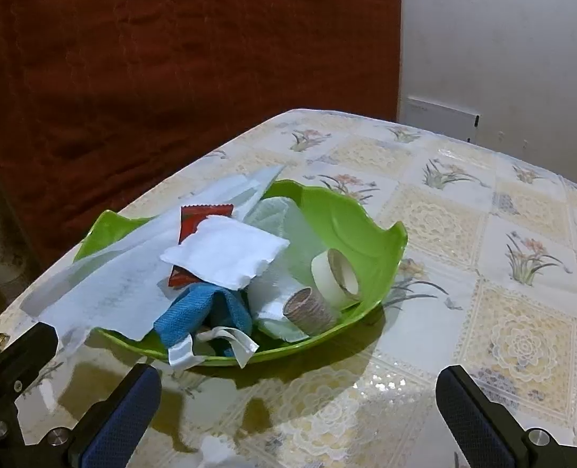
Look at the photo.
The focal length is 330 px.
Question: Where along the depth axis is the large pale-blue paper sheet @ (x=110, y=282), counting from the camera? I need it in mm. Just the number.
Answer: 182

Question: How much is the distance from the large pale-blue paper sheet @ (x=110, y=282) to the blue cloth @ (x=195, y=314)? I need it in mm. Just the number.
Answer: 81

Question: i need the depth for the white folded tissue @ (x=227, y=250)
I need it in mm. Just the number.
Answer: 171

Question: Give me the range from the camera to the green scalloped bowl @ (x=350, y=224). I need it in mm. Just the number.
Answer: 242

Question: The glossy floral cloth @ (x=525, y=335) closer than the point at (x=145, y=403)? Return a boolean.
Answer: False

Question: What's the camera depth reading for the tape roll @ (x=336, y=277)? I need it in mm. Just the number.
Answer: 184

